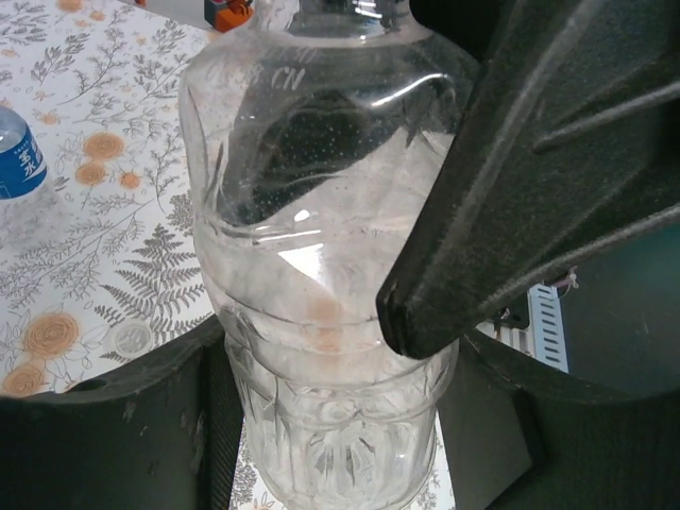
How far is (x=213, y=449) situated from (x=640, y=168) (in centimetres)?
11.0

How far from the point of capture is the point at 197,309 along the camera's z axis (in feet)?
1.27

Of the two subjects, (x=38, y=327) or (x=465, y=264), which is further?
(x=38, y=327)

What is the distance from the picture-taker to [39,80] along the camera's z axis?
477 mm

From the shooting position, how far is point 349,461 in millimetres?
121

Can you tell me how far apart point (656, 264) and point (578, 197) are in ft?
2.18

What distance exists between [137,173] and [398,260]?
1.487 feet

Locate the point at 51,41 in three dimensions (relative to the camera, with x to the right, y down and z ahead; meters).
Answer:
(-0.354, -0.266, 0.513)

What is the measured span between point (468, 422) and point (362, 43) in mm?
105

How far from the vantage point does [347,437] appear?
11.7 centimetres

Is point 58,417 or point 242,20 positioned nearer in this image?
point 58,417

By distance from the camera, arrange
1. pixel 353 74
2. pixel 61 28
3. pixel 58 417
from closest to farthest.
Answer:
pixel 58 417 → pixel 353 74 → pixel 61 28

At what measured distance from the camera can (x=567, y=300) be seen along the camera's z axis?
1.680 feet

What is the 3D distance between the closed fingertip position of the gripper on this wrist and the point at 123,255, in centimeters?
32.2

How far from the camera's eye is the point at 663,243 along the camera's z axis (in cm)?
61.4

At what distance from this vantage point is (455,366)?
0.10 m

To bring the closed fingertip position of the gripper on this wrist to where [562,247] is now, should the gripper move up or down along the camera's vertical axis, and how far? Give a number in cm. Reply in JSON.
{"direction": "up", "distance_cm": 2.0}

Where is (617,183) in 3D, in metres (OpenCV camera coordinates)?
(0.051, -0.013, 0.074)

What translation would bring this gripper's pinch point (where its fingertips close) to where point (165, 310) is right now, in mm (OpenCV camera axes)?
(-158, 32, 231)

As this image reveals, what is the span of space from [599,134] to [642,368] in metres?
0.55

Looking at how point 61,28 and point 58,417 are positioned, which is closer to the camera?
point 58,417

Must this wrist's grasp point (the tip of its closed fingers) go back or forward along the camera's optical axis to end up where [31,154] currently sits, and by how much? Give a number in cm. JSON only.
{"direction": "forward", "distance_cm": 16.5}

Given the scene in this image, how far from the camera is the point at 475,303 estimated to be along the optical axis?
0.214 ft

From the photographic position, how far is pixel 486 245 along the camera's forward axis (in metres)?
0.06

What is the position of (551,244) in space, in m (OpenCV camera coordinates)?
(0.037, -0.002, 0.071)

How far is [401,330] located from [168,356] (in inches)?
2.26

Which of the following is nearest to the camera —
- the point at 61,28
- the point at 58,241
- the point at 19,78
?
the point at 58,241
